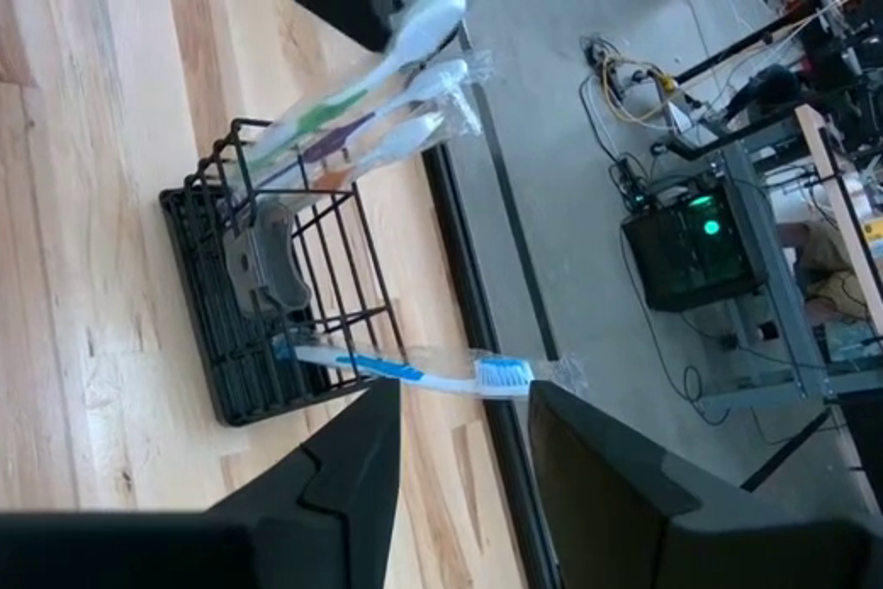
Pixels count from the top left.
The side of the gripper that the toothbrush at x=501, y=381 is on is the right.
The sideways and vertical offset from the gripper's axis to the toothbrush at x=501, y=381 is 30 mm right and 65 mm down.
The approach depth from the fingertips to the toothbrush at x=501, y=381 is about 132 mm.
